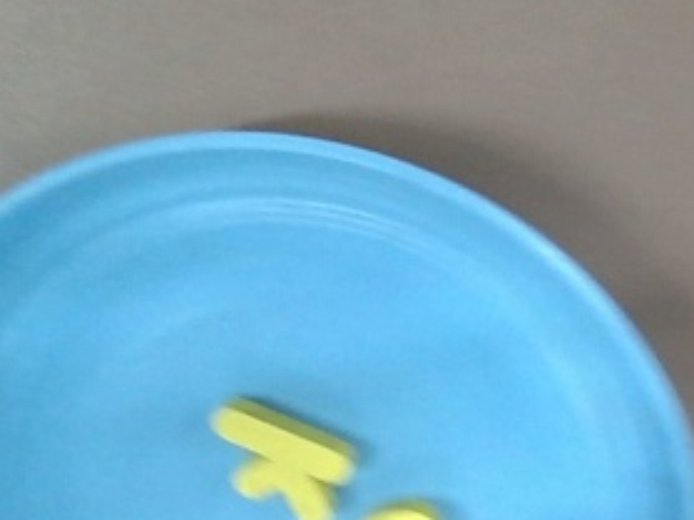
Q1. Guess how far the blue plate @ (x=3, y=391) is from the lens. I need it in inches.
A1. 9.3 in.

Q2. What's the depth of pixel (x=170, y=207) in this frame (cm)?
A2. 21.8 cm.

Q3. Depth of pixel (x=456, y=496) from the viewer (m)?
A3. 0.228 m.

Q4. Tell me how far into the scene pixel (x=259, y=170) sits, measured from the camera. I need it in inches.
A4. 8.2 in.

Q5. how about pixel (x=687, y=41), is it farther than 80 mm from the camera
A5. Yes.

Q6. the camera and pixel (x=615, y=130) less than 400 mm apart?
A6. Yes.

